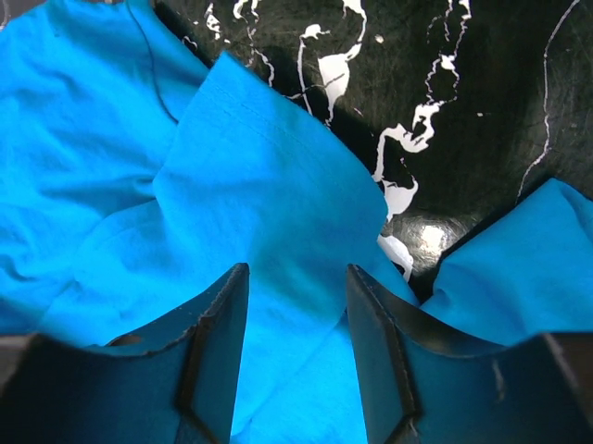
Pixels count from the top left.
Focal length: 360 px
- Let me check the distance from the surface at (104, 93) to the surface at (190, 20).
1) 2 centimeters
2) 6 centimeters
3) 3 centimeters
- 2
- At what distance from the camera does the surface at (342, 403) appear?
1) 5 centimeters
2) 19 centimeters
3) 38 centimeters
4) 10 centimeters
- 2
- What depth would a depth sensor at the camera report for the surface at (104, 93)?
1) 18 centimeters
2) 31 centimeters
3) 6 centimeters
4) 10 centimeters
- 1
